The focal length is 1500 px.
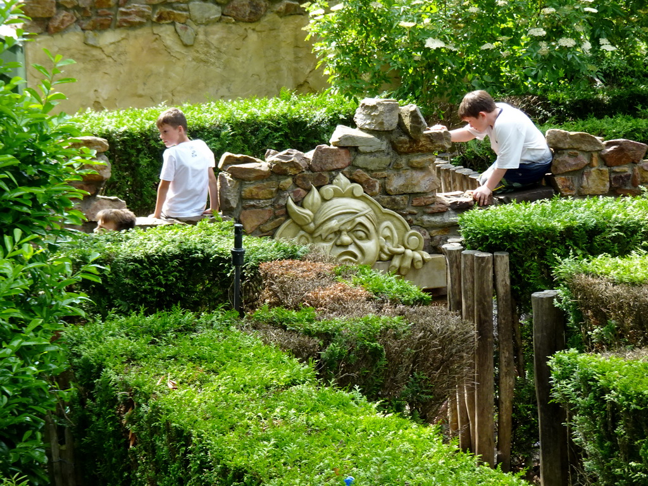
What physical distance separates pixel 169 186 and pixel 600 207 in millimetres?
4385

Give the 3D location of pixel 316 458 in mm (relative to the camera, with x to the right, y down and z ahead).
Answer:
(-25, 677, 4703)

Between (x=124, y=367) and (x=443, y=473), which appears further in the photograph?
(x=124, y=367)

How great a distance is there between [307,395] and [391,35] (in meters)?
13.5

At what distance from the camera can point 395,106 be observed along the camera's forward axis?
494 inches

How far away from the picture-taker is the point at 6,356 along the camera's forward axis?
5383 mm

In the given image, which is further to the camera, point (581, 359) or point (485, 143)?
point (485, 143)

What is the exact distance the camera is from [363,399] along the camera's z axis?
229 inches

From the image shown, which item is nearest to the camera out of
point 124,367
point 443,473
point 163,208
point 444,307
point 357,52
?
point 443,473

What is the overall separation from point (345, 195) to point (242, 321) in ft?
16.4

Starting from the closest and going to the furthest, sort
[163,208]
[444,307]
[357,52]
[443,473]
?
[443,473]
[444,307]
[163,208]
[357,52]

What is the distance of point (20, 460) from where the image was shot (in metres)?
5.96

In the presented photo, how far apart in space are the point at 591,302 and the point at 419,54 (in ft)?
36.5

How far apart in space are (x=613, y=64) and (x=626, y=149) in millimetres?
7609

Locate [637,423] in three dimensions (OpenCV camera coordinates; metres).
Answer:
(1.25, 0.72, 5.99)

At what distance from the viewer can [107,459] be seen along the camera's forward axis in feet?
21.4

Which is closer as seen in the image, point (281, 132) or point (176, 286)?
point (176, 286)

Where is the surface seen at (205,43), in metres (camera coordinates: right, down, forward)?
(-2.04, -3.45, 25.84)

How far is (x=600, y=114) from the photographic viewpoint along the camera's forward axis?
62.1 feet

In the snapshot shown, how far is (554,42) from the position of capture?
60.4 ft

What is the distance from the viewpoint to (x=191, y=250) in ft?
28.9

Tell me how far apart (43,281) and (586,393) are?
236cm

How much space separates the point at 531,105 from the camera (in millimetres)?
18578
